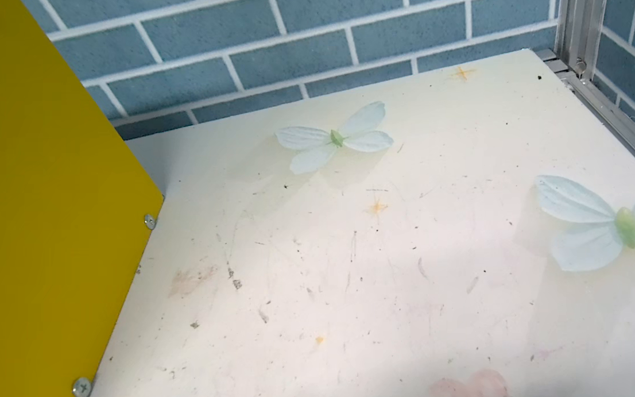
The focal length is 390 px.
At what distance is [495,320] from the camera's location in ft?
0.589

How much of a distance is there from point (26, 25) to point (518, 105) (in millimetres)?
330

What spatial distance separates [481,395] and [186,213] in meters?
0.256

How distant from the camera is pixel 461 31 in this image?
0.412 meters

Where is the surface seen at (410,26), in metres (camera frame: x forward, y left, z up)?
(0.414, -0.099, 0.163)

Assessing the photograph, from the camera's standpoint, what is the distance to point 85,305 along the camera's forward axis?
251 millimetres

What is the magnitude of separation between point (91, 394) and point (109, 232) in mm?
95

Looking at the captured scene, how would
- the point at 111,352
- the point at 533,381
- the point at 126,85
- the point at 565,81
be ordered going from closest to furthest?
the point at 533,381, the point at 111,352, the point at 565,81, the point at 126,85

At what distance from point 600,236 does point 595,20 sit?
0.281m

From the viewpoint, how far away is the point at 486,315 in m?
0.183

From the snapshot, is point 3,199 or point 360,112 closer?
point 3,199

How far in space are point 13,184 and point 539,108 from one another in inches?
13.42

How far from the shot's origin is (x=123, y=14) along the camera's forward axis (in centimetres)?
43.7

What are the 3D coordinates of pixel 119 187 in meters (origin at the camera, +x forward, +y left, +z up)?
(0.314, 0.128, 0.004)

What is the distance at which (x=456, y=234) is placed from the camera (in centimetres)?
23.2

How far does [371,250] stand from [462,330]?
0.261ft

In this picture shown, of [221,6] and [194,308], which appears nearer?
[194,308]

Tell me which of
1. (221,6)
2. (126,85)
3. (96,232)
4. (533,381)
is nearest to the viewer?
(533,381)

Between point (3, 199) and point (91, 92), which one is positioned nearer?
point (3, 199)

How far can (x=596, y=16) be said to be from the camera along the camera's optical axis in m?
0.362

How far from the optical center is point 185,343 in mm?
237

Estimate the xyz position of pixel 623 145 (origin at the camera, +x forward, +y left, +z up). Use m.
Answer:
(0.267, -0.239, 0.042)

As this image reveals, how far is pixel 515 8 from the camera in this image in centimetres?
39.5
